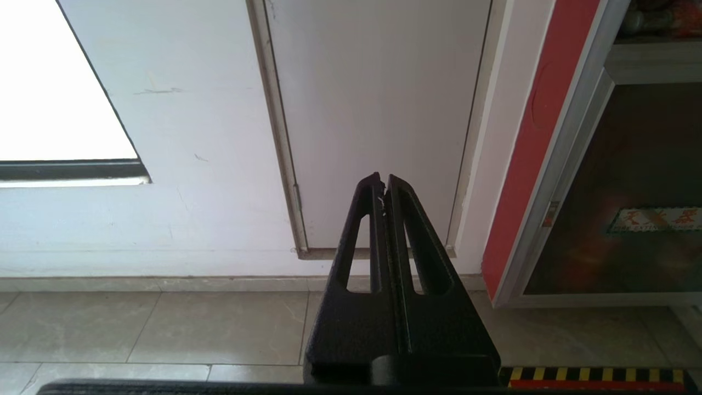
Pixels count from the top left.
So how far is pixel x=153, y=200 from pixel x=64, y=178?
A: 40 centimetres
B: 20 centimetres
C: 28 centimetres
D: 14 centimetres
C
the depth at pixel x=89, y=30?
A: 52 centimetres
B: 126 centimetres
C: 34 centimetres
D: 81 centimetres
D
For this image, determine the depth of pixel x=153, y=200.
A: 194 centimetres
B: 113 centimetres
B
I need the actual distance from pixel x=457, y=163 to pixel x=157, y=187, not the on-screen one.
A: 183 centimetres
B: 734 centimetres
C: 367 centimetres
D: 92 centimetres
D
